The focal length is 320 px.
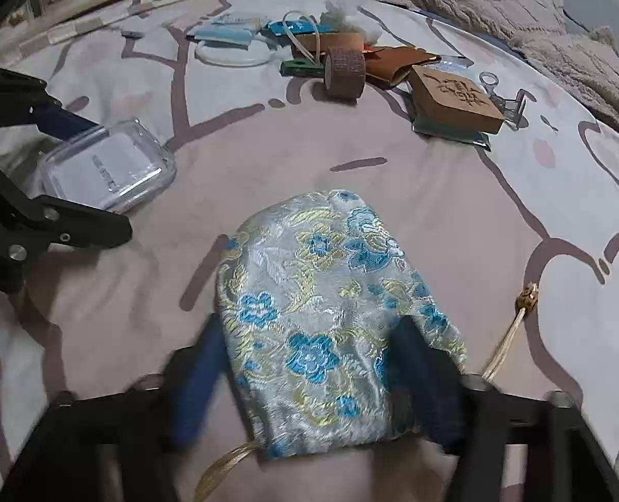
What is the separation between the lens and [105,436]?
5.8 cm

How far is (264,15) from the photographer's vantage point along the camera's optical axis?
290 mm

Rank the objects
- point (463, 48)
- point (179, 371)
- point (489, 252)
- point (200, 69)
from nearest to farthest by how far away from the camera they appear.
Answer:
point (179, 371), point (489, 252), point (200, 69), point (463, 48)

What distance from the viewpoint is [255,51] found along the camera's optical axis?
247mm

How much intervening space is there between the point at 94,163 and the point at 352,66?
0.602 feet

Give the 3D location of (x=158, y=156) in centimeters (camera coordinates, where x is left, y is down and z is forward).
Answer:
(8.8, -5.4, 16.3)

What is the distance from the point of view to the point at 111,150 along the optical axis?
16.1 centimetres

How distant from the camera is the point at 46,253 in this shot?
118 mm

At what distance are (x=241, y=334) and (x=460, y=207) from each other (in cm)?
13.8

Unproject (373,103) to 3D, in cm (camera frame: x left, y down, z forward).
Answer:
(-4.9, -11.5, 22.3)

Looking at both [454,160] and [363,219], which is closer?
[363,219]

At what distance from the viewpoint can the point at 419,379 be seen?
8.4cm

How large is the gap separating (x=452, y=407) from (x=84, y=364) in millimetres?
130

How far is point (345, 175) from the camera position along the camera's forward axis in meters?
0.171

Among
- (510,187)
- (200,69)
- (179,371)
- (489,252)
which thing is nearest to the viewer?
(179,371)

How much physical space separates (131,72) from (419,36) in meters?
0.346

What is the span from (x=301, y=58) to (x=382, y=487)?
0.309 meters

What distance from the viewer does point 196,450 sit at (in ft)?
0.300

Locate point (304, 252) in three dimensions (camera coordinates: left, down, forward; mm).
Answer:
(2, 1, 125)

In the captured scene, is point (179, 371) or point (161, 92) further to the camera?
point (161, 92)

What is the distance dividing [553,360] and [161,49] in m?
0.382

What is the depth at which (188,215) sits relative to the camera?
145 millimetres

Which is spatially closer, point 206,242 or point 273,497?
point 273,497
